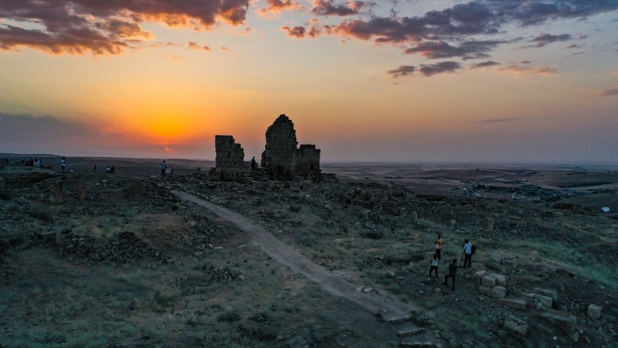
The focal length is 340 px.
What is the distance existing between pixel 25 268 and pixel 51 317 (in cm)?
401

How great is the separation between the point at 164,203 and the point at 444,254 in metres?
16.9

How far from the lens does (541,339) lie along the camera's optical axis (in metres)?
11.3

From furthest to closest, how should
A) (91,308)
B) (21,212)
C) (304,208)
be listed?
1. (304,208)
2. (21,212)
3. (91,308)

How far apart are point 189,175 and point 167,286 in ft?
71.0

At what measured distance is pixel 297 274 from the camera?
14.6 m

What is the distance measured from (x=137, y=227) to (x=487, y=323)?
51.7 ft

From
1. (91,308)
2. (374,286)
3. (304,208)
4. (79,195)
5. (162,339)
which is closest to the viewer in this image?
(162,339)

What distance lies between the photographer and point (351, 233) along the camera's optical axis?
22344 millimetres

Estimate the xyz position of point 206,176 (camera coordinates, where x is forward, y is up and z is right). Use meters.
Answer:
(33.31, -0.26, -10.00)

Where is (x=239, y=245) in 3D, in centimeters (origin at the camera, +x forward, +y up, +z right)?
(1789, -375, -363)

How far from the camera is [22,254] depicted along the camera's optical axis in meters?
13.1

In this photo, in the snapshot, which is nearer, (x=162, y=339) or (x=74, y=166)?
(x=162, y=339)

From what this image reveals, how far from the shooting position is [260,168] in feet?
118

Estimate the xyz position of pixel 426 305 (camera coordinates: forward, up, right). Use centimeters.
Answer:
(1247, -479, 428)

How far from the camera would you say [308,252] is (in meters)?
17.7

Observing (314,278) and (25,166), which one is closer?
(314,278)

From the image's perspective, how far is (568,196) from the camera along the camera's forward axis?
56.0 metres

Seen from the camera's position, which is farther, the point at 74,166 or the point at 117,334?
the point at 74,166

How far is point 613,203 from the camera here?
4472 cm

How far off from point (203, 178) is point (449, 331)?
84.6 ft

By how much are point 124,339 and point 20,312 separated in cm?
358

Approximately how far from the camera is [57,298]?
10.7 metres
